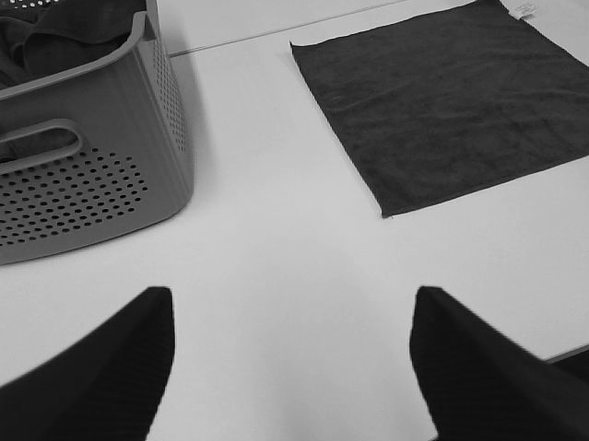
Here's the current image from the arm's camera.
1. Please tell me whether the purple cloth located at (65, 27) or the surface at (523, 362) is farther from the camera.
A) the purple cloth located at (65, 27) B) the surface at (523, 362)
A) the purple cloth located at (65, 27)
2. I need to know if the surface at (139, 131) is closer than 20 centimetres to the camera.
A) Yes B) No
B) No
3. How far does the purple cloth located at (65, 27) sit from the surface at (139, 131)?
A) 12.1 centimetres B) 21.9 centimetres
B) 21.9 centimetres
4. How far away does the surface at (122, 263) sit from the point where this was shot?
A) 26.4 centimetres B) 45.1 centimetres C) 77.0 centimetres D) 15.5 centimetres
B) 45.1 centimetres
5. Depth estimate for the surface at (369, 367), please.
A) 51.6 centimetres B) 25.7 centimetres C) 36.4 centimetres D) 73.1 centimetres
C) 36.4 centimetres
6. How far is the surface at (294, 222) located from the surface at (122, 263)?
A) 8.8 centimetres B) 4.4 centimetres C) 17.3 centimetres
C) 17.3 centimetres
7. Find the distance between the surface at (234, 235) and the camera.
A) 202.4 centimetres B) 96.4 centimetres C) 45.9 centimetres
C) 45.9 centimetres
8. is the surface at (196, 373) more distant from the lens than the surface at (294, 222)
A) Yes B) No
B) No
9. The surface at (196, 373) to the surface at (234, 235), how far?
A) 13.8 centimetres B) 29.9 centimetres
A) 13.8 centimetres
